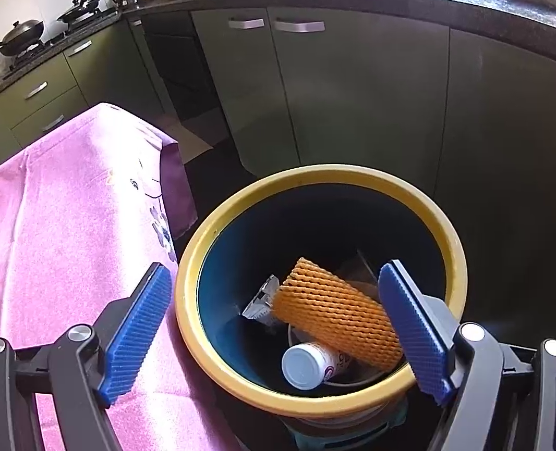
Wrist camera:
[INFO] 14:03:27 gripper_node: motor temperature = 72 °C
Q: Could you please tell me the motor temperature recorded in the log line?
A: 72 °C
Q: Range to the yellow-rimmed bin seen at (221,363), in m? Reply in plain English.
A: Seen from the camera, the yellow-rimmed bin seen at (221,363) lies at a depth of 0.214 m.
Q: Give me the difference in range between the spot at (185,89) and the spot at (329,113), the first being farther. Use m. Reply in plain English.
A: Behind the spot at (329,113), at a greater camera distance, sits the spot at (185,89), by 0.619 m.
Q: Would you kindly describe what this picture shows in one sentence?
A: A gripper with two fingers is positioned over an open bin holding a few discarded items, in a kitchen with dark cabinets and a cloth-covered surface to the left.
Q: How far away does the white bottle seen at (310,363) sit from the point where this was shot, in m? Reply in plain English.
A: The estimated depth of the white bottle seen at (310,363) from the camera is 0.297 m.
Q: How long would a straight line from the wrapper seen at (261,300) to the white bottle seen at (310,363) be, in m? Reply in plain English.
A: Between the wrapper seen at (261,300) and the white bottle seen at (310,363), the distance is 0.098 m.
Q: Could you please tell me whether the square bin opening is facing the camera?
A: The bin's opening does face the camera, but it is round rather than square.
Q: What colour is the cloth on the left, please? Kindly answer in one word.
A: Pink
